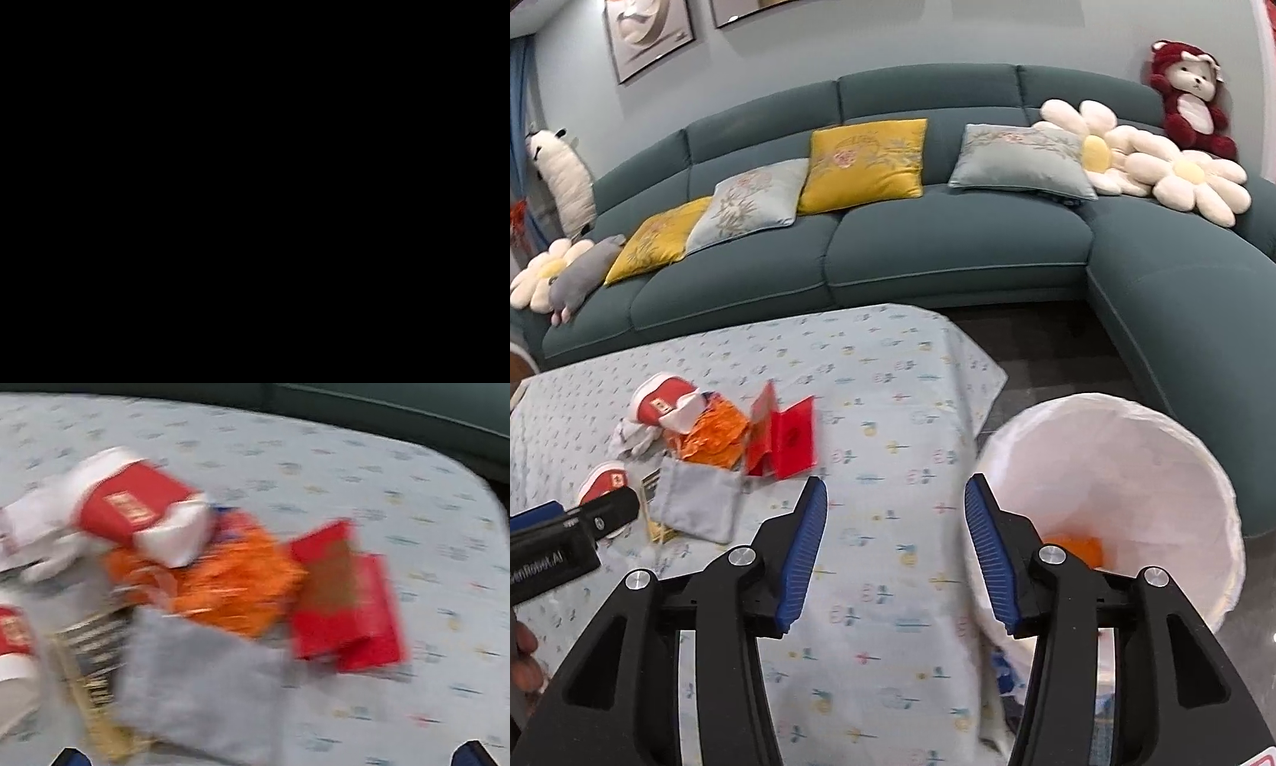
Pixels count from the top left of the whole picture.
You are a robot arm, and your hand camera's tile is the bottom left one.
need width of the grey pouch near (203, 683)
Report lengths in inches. 3.9 inches
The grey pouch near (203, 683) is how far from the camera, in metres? 0.262 metres
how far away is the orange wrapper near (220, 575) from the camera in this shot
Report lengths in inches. 10.8 inches
